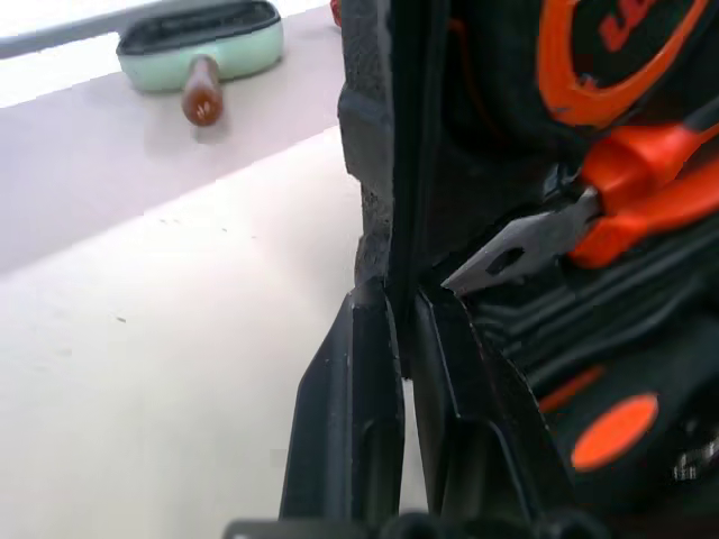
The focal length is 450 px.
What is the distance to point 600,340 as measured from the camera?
134 mm

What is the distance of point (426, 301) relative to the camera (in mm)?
84

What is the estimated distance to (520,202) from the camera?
10.9 cm

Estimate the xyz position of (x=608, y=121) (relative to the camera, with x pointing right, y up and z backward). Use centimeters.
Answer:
(5.5, 3.3, -9.7)

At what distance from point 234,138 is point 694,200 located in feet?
0.943

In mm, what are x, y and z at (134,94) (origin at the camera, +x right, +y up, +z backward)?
(-221, 175, -436)

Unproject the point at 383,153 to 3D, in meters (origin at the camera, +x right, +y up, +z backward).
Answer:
(0.005, 0.020, -0.077)

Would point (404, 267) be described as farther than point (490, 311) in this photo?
No

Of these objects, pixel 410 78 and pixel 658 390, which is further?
pixel 658 390

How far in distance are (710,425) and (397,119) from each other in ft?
0.425

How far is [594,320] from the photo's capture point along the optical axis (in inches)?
5.29

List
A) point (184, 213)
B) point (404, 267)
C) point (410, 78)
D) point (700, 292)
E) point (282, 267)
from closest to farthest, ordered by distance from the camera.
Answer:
point (410, 78), point (404, 267), point (700, 292), point (282, 267), point (184, 213)

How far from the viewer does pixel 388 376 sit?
0.065 m

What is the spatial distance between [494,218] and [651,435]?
3.09 inches

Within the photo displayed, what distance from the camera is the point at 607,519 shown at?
4.64 inches

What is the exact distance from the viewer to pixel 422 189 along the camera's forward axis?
0.255ft

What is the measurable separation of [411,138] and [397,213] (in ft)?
0.047

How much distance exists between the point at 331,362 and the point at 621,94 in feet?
0.264

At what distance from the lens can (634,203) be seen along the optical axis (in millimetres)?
122

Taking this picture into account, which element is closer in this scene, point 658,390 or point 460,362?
point 460,362

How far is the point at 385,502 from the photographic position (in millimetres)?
62

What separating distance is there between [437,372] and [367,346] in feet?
0.037

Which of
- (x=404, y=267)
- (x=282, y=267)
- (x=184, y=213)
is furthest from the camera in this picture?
(x=184, y=213)
